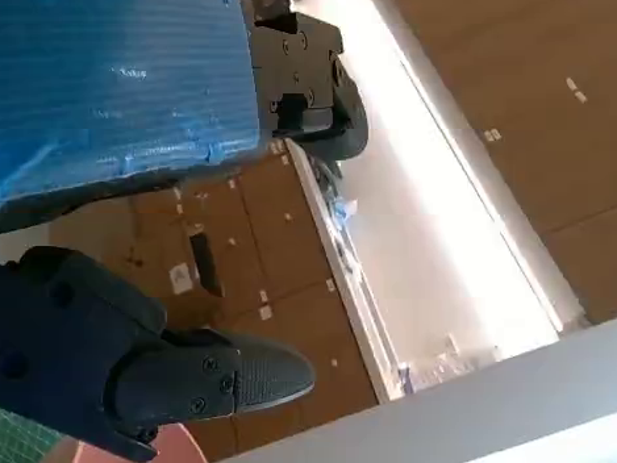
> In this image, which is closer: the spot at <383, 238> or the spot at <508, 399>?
spot at <508, 399>
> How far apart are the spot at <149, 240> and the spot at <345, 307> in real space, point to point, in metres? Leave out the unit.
0.96
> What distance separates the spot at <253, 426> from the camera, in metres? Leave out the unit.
1.71
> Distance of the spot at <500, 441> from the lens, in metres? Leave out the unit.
0.92
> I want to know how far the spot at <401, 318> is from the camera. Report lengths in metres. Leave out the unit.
2.04
